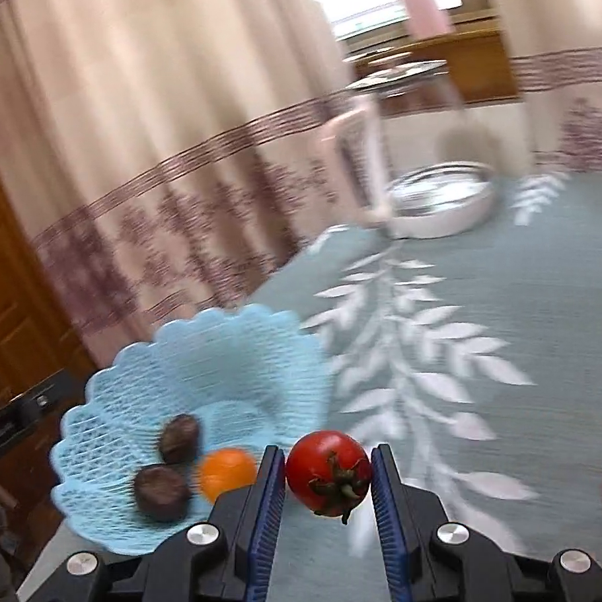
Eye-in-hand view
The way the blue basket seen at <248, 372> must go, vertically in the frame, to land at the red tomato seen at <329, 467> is down.
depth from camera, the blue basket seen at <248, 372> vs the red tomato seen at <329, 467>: farther
